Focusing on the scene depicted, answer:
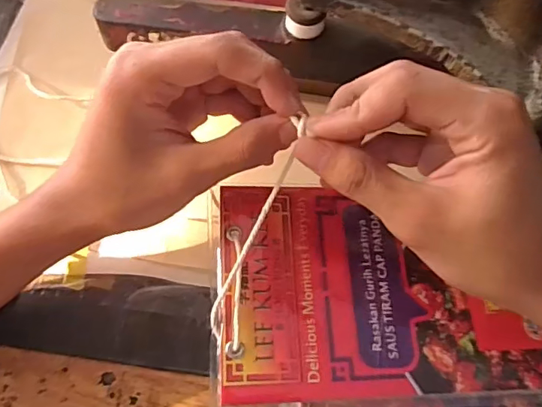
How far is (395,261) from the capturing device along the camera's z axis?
0.254 metres

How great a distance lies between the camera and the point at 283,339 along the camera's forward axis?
0.233 meters

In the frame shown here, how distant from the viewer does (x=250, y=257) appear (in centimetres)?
24.5

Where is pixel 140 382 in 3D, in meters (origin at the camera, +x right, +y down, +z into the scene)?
(-0.074, 0.101, 0.282)

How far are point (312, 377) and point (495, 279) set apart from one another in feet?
0.297

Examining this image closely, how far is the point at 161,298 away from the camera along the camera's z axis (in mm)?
298

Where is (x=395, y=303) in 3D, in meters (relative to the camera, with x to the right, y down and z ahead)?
(0.062, 0.050, 0.247)

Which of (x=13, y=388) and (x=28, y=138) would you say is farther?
(x=28, y=138)

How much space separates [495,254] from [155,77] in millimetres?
153

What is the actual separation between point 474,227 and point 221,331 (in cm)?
11.9

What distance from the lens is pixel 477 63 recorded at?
24.2 centimetres

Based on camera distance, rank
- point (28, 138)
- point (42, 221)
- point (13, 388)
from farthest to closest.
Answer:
point (28, 138), point (13, 388), point (42, 221)

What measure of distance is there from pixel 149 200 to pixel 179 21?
13.3 centimetres

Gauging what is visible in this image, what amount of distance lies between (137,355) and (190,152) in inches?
5.25

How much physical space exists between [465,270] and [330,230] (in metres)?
0.071

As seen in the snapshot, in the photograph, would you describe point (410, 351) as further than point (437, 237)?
Yes

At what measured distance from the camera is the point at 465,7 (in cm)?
25.3

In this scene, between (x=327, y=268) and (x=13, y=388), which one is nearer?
(x=327, y=268)

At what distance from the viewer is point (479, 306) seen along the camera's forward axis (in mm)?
249

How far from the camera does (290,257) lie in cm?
24.8

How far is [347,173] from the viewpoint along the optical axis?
0.678ft

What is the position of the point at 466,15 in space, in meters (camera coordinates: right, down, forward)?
(0.099, -0.096, 0.254)

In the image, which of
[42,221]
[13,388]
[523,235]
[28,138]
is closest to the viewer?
[523,235]
